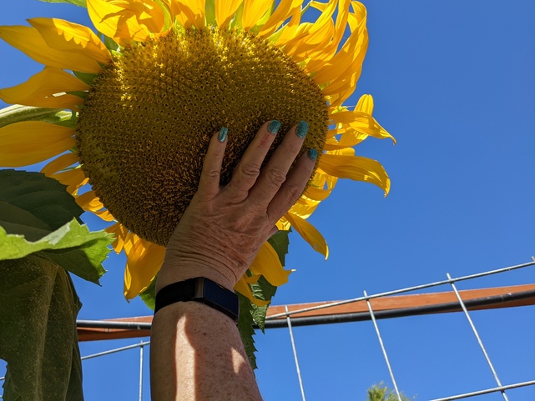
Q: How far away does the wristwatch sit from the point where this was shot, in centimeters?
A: About 74.3 centimetres.
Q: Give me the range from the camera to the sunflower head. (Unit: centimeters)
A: About 70.0 centimetres.
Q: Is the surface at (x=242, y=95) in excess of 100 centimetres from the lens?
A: No.
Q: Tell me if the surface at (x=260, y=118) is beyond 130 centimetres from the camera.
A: No.
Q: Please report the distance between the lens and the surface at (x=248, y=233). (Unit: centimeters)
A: About 80.2 centimetres.
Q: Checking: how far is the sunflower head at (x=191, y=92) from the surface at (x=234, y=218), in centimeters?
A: About 13.6 centimetres.
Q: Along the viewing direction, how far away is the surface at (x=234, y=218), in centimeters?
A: About 78.5 centimetres.
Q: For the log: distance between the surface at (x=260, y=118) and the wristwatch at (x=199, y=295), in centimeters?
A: About 14.9 centimetres.
